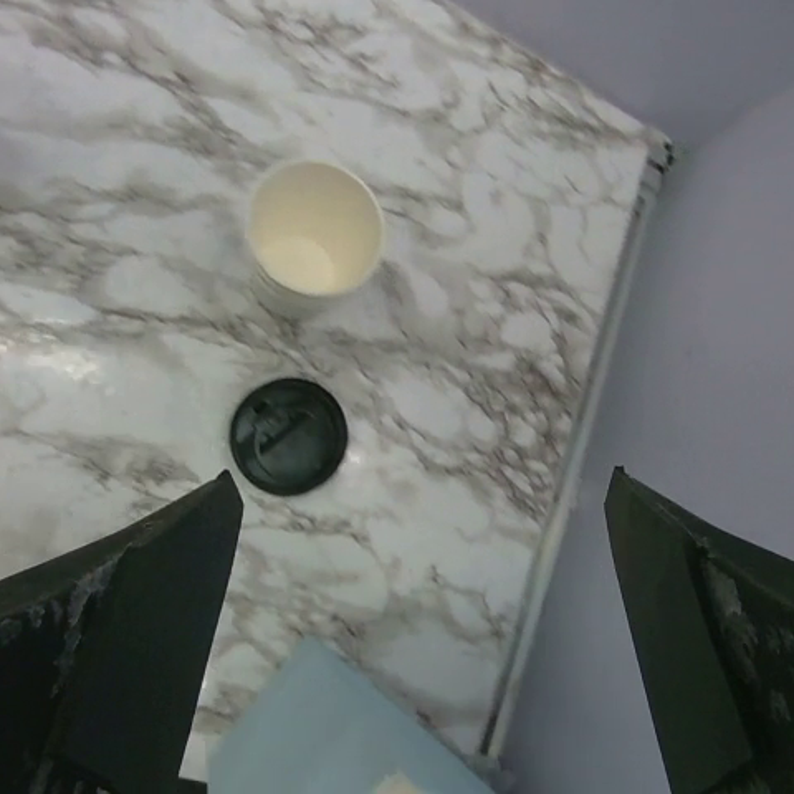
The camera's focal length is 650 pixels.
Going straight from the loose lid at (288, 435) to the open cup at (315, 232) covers 16.7 centimeters.
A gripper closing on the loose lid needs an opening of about 9.1 centimeters.
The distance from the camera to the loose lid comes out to 51.3 centimeters.
